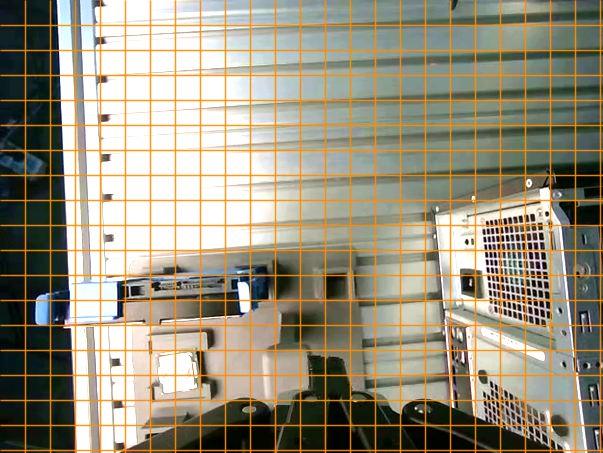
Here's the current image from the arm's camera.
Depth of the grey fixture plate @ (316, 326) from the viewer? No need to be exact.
14 in
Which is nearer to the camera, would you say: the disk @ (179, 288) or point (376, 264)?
the disk @ (179, 288)
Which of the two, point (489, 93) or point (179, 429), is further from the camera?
point (489, 93)
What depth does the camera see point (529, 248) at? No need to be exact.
10 in
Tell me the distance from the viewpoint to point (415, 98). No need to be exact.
15 in
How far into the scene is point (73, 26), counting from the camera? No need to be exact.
14 in
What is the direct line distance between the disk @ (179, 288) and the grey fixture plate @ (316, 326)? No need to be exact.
7 in
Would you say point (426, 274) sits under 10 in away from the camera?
no
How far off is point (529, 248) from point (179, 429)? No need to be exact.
10 in
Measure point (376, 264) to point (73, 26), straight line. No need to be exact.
15 in
